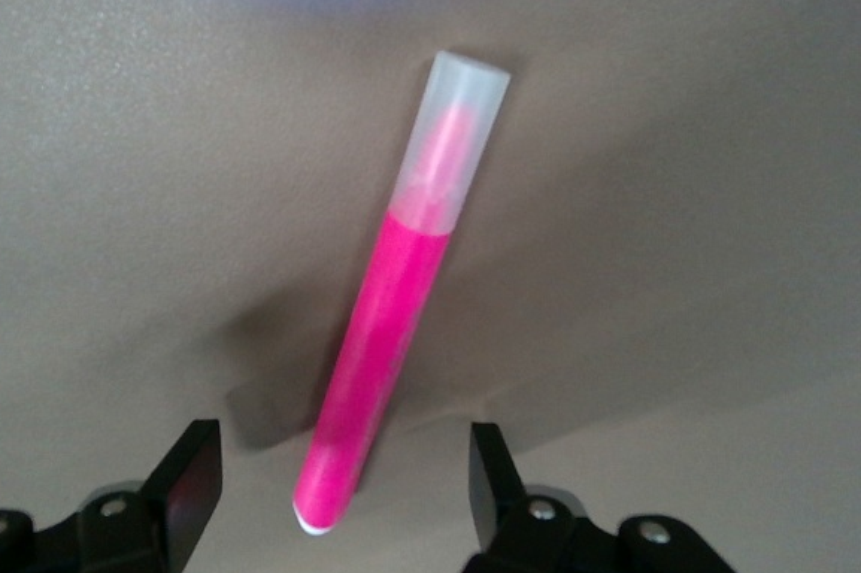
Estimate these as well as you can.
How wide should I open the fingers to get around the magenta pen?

1.6 cm

